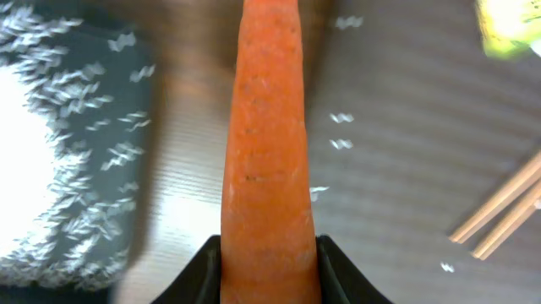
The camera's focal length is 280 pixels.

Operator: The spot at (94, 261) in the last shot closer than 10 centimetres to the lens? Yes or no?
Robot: no
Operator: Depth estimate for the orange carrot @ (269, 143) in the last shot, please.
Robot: Estimated at 7.3 centimetres.
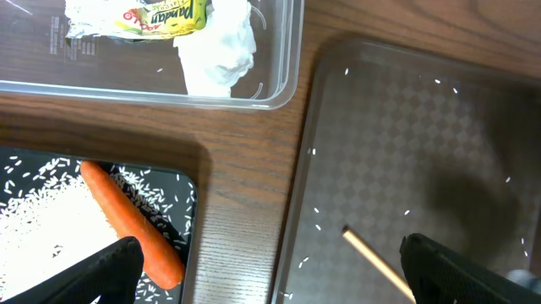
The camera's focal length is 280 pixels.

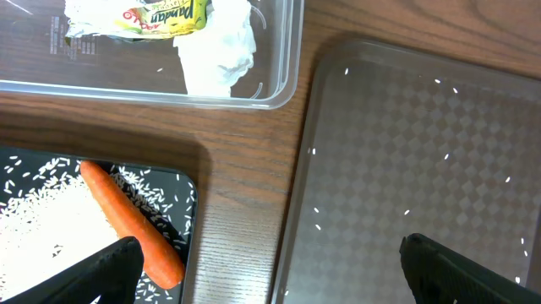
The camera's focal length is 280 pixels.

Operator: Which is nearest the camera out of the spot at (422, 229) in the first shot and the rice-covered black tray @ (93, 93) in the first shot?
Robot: The rice-covered black tray @ (93, 93) in the first shot, by the look of it.
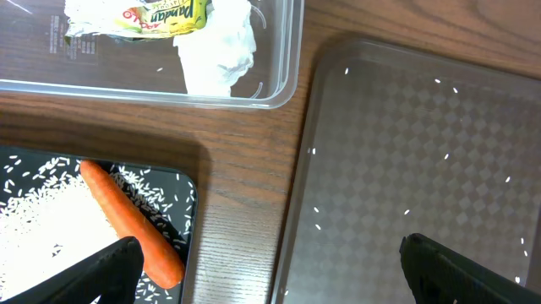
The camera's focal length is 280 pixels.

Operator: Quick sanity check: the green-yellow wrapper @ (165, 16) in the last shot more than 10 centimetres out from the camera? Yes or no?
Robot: yes
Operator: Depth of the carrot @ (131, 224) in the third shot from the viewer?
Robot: 24.4 centimetres from the camera.
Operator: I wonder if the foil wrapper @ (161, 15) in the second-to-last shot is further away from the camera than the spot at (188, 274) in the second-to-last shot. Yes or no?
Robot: no
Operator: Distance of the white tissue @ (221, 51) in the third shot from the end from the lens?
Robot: Looks like 24.8 centimetres.
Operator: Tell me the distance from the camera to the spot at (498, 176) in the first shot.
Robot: Around 21.2 centimetres.
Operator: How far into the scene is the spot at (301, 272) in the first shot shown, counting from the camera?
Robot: Roughly 6.8 centimetres.
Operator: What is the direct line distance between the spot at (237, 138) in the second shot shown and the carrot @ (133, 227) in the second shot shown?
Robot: About 12.4 centimetres.
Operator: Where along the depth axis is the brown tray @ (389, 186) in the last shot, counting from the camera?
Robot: Somewhere near 28.9 centimetres.
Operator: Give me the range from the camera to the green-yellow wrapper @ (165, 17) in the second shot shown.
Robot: Approximately 23.5 centimetres.
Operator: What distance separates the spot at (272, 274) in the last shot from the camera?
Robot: About 28.4 centimetres.
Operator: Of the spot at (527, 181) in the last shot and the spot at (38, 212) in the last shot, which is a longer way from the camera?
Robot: The spot at (527, 181) in the last shot is the farther one.
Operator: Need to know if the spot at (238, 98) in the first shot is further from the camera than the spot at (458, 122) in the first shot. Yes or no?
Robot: no
